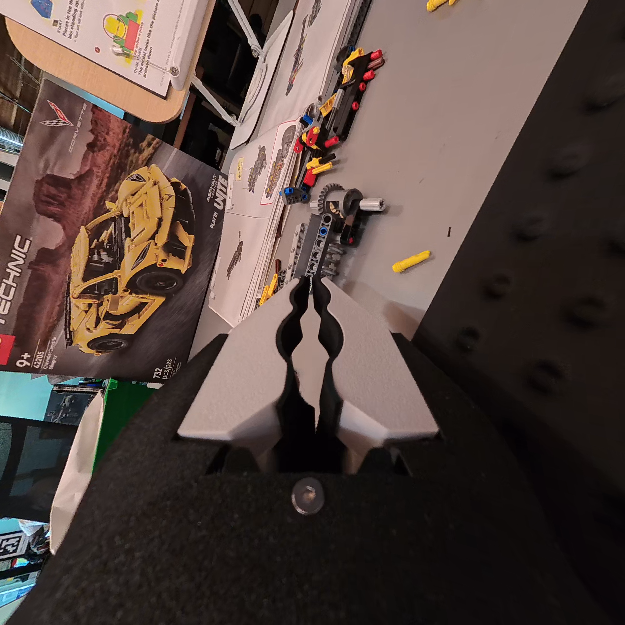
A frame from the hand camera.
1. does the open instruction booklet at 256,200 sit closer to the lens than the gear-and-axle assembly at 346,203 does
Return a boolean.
False
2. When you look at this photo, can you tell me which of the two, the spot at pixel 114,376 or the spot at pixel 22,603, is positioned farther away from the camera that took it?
The spot at pixel 114,376
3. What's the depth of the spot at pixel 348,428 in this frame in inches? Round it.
Approximately 3 in
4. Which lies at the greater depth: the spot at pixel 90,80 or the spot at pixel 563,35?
The spot at pixel 90,80
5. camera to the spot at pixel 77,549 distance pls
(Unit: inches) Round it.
Approximately 2 in
